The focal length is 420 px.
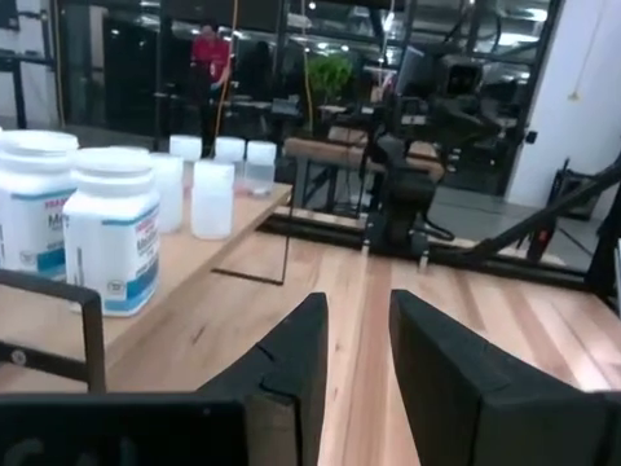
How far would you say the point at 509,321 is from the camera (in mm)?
604

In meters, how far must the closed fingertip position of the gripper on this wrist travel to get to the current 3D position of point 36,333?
0.17

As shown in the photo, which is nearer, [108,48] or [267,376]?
[267,376]

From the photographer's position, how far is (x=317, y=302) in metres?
0.10

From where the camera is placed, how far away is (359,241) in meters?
0.81

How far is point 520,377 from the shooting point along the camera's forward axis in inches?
2.41

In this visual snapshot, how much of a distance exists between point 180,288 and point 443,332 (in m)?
0.22

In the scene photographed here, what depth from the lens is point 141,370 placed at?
0.41 metres

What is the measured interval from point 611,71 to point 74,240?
460.8cm

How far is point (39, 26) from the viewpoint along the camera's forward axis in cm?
337.2

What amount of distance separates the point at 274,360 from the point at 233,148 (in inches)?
16.69

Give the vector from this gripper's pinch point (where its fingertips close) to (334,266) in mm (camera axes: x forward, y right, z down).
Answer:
(611, 29, 37)

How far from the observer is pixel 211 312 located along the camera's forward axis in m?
0.53

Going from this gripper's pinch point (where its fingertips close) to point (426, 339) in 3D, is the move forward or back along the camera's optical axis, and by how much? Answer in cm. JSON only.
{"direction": "back", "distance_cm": 3.3}

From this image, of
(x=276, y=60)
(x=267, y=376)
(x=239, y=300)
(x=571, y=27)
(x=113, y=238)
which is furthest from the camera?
(x=571, y=27)

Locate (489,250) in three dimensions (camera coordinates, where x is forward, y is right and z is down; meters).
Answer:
(0.776, 0.336, 0.033)

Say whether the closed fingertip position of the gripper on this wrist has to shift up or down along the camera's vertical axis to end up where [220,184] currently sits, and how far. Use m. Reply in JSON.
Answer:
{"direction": "up", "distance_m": 0.059}

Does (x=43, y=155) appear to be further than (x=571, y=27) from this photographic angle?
No

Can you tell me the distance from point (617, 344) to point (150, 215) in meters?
0.65

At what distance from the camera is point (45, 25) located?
133.15 inches

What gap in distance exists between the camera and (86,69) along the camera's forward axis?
3.58 m

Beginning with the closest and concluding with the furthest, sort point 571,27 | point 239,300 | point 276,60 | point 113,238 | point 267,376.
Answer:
point 267,376 < point 113,238 < point 239,300 < point 276,60 < point 571,27

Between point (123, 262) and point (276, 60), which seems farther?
point (276, 60)

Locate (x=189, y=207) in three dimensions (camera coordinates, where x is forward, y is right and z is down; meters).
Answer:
(0.415, -0.119, -0.025)

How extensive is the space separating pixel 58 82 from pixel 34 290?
407.5 centimetres

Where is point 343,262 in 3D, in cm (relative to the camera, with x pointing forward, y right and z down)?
(73.9, 5.8, 5.1)

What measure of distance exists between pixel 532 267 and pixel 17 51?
4016 mm
